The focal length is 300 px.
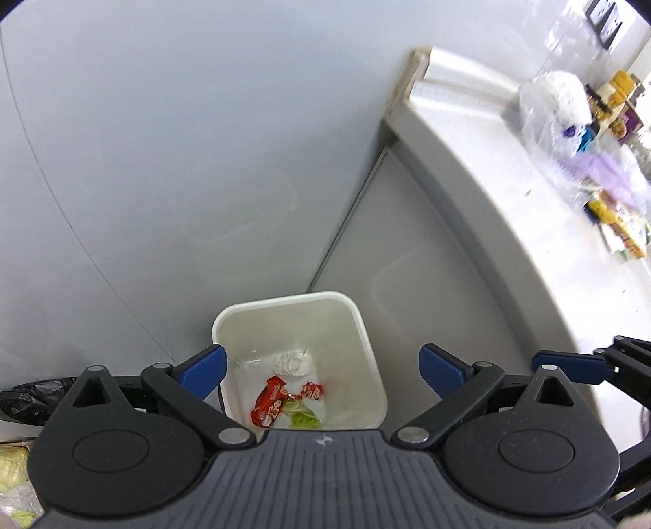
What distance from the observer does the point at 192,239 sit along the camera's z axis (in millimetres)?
309

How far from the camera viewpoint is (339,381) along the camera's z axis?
0.499m

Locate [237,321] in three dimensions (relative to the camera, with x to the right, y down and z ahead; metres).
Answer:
(-0.124, 0.065, 0.426)

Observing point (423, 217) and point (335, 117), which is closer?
point (335, 117)

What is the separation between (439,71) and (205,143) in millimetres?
225

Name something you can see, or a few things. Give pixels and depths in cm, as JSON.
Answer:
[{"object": "white bin", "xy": [342, 361], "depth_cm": 48.2}]

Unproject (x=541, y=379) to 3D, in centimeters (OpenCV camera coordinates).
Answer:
(6.9, 3.2, 7.2)

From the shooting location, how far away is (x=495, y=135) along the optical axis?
28.3 cm

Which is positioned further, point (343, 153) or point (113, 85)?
point (343, 153)

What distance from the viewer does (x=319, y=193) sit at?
1.144 ft

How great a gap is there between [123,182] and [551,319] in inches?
13.92

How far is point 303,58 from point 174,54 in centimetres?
9.4

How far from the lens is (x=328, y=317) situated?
47.5 centimetres

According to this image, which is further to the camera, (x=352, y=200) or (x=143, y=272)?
(x=352, y=200)

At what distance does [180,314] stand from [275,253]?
191mm

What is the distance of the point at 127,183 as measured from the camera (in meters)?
0.201

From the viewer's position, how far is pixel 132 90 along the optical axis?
0.138 m

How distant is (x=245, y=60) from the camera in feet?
0.533
